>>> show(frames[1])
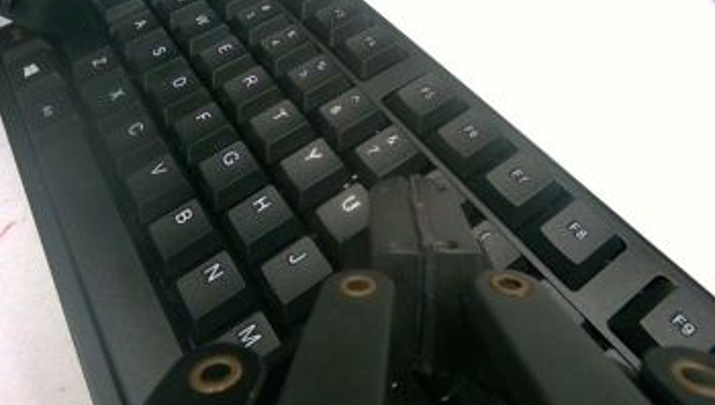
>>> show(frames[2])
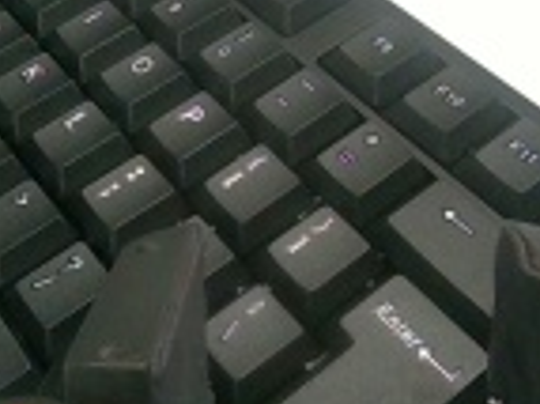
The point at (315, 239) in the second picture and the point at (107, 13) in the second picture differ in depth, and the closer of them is the point at (315, 239) in the second picture.
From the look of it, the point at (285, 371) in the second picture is 132 mm from the camera.
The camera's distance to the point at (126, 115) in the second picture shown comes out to 166 mm.
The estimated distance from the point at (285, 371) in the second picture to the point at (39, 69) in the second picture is 87 mm.
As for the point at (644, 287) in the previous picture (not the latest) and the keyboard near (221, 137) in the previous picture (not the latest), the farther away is the keyboard near (221, 137) in the previous picture (not the latest).
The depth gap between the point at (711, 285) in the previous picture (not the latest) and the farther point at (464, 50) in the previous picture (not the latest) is 50 mm.
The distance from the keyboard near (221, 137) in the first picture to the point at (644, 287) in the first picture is 117 mm.
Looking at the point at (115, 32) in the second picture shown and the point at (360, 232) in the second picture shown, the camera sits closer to the point at (360, 232) in the second picture shown.
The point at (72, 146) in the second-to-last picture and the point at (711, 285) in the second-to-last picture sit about 190 mm from each other.
